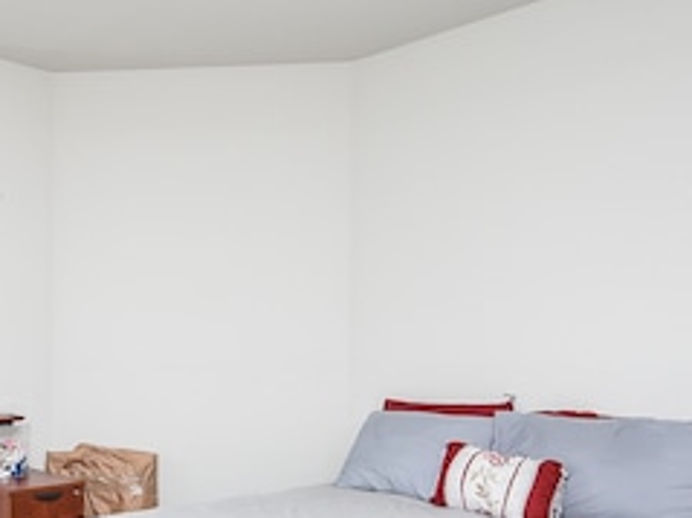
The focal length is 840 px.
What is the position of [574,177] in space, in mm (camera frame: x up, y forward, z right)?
(278, 3522, 803)

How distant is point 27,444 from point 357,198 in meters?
1.95

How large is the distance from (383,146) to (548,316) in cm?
110

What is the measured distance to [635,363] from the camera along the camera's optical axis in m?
3.29

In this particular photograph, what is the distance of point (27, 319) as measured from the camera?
151 inches

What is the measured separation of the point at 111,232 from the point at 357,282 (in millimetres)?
1211

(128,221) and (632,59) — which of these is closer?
(632,59)

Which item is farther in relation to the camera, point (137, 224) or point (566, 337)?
point (137, 224)

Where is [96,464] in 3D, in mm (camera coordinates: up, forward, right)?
(-975, 3793, -1174)

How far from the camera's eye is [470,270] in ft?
12.3

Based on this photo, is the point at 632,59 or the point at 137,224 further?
the point at 137,224

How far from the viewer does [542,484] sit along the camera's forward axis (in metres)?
2.78

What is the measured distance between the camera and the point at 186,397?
13.1 feet

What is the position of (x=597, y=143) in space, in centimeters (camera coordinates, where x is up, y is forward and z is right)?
(40, 349, 87)

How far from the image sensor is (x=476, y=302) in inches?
146

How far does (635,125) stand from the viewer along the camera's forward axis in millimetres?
3410

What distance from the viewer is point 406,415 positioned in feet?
11.1

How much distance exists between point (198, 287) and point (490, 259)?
1327 mm

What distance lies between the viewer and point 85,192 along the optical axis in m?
4.08

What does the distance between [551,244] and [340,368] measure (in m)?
1.08

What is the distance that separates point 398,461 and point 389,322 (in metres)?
0.89
